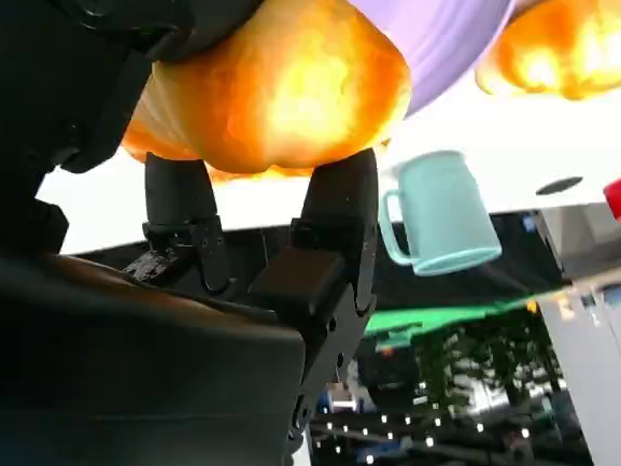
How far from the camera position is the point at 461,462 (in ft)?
14.361

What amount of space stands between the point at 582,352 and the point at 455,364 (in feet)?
6.787

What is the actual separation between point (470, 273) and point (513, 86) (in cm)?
71.1

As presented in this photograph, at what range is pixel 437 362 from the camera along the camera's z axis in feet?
13.389

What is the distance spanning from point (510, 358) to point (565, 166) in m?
3.989

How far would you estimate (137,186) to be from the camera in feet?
1.053

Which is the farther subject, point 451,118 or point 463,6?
point 451,118

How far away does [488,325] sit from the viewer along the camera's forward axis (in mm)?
3927

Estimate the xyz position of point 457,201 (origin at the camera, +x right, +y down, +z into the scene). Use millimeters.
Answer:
(126, -27, 358)

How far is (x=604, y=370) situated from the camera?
2.007 m

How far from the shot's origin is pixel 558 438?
3887 millimetres

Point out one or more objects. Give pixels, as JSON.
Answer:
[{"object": "bread", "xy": [280, 95]}]

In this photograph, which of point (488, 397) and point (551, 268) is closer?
point (551, 268)

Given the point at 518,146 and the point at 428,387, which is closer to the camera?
the point at 518,146

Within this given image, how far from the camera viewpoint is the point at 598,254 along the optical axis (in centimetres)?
169.8

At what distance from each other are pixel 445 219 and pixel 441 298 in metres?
0.543

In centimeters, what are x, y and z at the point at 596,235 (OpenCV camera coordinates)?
(116.5, 0.9, 169.5)

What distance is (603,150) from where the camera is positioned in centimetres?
43.3
